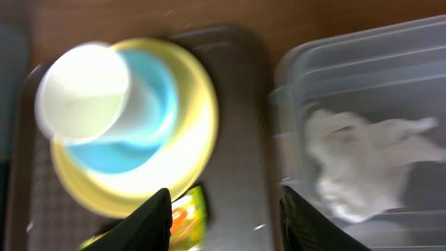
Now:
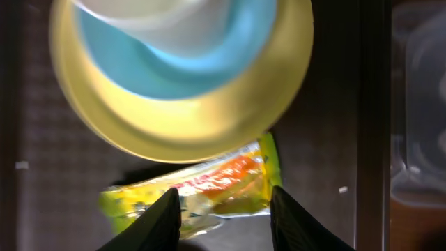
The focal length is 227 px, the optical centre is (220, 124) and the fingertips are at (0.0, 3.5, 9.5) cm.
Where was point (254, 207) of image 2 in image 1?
[188, 246]
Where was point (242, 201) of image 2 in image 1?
[181, 242]
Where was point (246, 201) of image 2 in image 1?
[183, 242]
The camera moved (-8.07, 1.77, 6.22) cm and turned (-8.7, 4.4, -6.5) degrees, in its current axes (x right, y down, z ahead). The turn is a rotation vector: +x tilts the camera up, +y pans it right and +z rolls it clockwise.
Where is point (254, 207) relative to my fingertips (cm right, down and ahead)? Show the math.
Same point in image 1: (188, 246)
Lens distortion: small
Without the rotation = (188, 246) rotated by (8.7, -4.4, 6.5) degrees = (162, 201)
Disparity in x = 162 - 254 = -92 px
Pixels from centre = 162 - 220 = -58 px
Depth = (focal length × move right - pixels from centre × move ahead) / disparity = (227 × (-8.07) - (-58) × 6.22) / (-92) = (-1831.89 - (-360.76)) / (-92) = -1471.13 / (-92) = 16.0 cm
Right of the camera = (x - centre x) × depth / focal length = (254 - 220) × 16.0 / 227 = 2.4 cm
Down from the camera = (y - centre y) × depth / focal length = (207 - 124) × 16.0 / 227 = 5.9 cm
From the fingertips = (right, down, depth) - fingertips = (2.4, 5.9, 16.0) - (0.0, 3.5, 9.5) = (2.4, 2.4, 6.5) cm
If I closed now, would that point be between the fingertips? no
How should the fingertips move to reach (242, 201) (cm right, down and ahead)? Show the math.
Same point in image 1: (181, 242)
Lens distortion: small
Without the rotation = (181, 242) rotated by (8.7, -4.4, 6.5) degrees = (155, 197)
Disparity in x = 155 - 242 = -87 px
Pixels from centre = 155 - 220 = -65 px
Depth = (focal length × move right - pixels from centre × move ahead) / disparity = (227 × (-8.07) - (-65) × 6.22) / (-87) = (-1831.89 - (-404.3)) / (-87) = -1427.59 / (-87) = 16.4 cm
Right of the camera = (x - centre x) × depth / focal length = (242 - 220) × 16.4 / 227 = 1.6 cm
Down from the camera = (y - centre y) × depth / focal length = (201 - 124) × 16.4 / 227 = 5.6 cm
From the fingertips = (right, down, depth) - fingertips = (1.6, 5.6, 16.4) - (0.0, 3.5, 9.5) = (1.6, 2.1, 6.9) cm
If I closed now, would that point be between the fingertips? no
